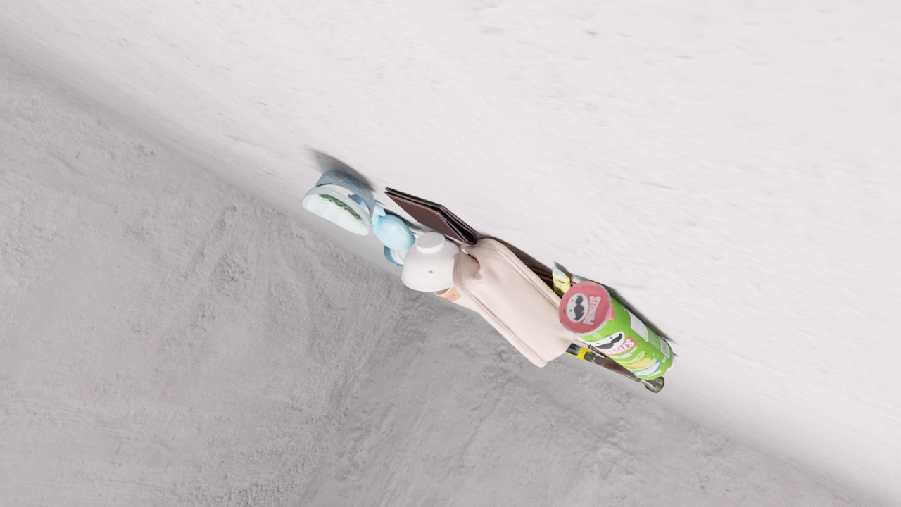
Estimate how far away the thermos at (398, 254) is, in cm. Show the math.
Edge pixels: (384, 246), (411, 246)
Physical span parallel to the image plane ~ 5.6 cm
Span in pixels = 411 - 384 = 27 px
Focal length ~ 650 px
Distance from the camera = focal length * physical span / span in pixels = 650 * 5.6 / 27 = 134.8 cm
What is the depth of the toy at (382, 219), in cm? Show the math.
Edge pixels: (352, 194), (405, 252)
Physical span parallel to the image plane ~ 14.0 cm
Span in pixels = sqrt((405 - 352)**2 + (252 - 194)**2) = 79 px
Distance from the camera = focal length * physical span / span in pixels = 650 * 14.0 / 79 = 115.2 cm
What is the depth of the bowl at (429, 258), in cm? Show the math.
Edge pixels: (429, 232), (429, 292)
Physical span parallel to the image plane ~ 10.1 cm
Span in pixels = 292 - 232 = 60 px
Distance from the camera = focal length * physical span / span in pixels = 650 * 10.1 / 60 = 109.4 cm
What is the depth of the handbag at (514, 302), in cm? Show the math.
Edge pixels: (459, 250), (566, 349)
Physical span parallel to the image plane ~ 21.9 cm
Span in pixels = sqrt((566 - 459)**2 + (349 - 250)**2) = 146 px
Distance from the camera = focal length * physical span / span in pixels = 650 * 21.9 / 146 = 97.5 cm
